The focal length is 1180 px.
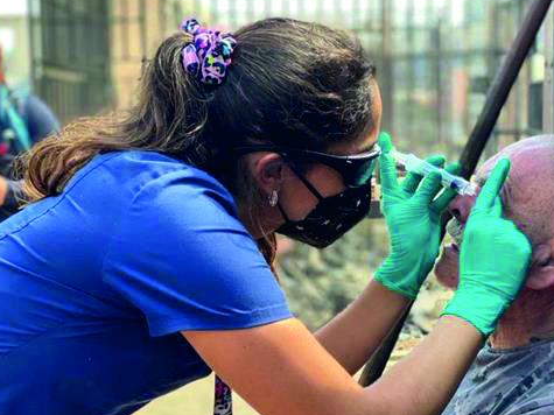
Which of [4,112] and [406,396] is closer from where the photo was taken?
[406,396]

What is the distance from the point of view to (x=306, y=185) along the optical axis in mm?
2013

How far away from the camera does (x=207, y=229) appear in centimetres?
176

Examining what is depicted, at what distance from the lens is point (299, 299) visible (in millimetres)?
8533

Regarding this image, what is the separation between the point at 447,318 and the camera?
1.88 metres

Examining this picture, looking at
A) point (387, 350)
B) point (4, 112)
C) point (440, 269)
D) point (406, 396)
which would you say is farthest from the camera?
point (4, 112)

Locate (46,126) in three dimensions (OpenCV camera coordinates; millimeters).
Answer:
(-912, -320, 4694)

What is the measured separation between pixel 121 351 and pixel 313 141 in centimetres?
47

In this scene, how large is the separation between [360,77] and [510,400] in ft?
2.06

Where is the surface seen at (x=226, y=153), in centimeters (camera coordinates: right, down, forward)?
(-8, -9, 198)

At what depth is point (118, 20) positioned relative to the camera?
368 inches

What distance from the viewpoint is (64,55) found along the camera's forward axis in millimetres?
9328

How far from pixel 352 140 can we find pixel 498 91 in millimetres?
1034

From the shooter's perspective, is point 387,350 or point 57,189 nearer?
point 57,189

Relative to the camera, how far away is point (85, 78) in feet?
30.9

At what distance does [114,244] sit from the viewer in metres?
1.79

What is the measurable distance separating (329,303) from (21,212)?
6428 millimetres

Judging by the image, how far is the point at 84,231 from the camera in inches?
71.7

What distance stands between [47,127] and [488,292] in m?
3.09

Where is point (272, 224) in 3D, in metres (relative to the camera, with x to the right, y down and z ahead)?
(-0.01, 0.03, 2.09)

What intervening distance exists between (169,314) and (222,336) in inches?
3.4

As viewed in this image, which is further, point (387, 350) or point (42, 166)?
point (387, 350)

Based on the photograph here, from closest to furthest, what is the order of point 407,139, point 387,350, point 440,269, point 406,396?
1. point 406,396
2. point 440,269
3. point 387,350
4. point 407,139
